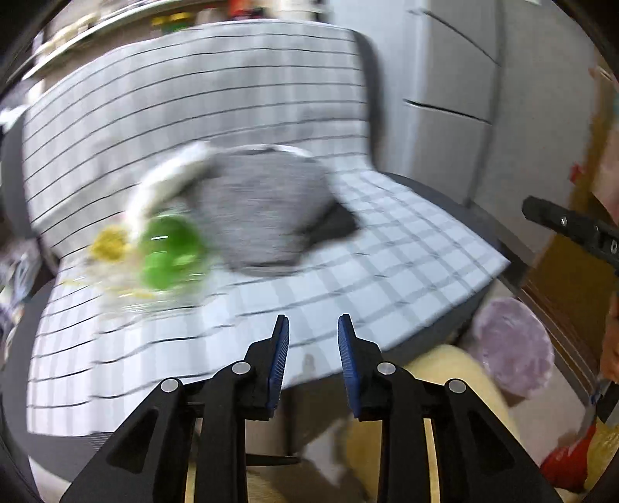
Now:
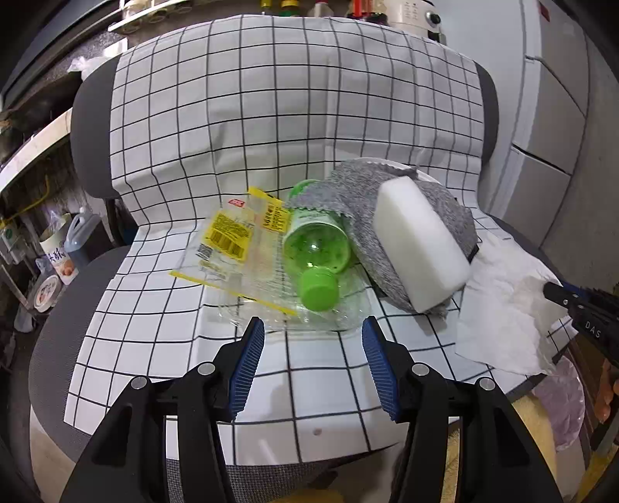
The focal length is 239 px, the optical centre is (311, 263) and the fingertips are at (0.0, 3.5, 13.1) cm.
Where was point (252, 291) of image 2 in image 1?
[130, 286]
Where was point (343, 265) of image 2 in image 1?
[200, 249]
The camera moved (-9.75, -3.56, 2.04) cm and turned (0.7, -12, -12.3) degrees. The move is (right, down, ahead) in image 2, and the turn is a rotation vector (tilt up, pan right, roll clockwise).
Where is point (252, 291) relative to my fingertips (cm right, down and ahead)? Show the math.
Match in image 1: (130, 286)
Lens distortion: too large to triangulate
Depth by eye ~ 19.8 cm
Right of the camera = (x - centre x) * depth / focal length = (252 - 311) * 19.8 / 239 = -4.9 cm
Down from the camera = (y - centre y) * depth / focal length = (291 - 263) * 19.8 / 239 = 2.3 cm
Offset = (right, down, depth) - fingertips = (-4.9, 2.3, 19.8) - (0.0, 3.5, 13.1) = (-4.9, -1.2, 6.7) cm
Would the fingertips close on that exact spot? no
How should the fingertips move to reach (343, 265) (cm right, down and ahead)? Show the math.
Match in image 1: (200, 249)
Lens distortion: too large to triangulate
Depth by eye ~ 23.5 cm
Right of the camera = (x - centre x) * depth / focal length = (343 - 311) * 23.5 / 239 = 3.1 cm
Down from the camera = (y - centre y) * depth / focal length = (265 - 263) * 23.5 / 239 = 0.2 cm
Offset = (right, down, depth) - fingertips = (3.1, 0.2, 23.5) - (0.0, 3.5, 13.1) = (3.1, -3.3, 10.4) cm
Would the fingertips close on that exact spot? no
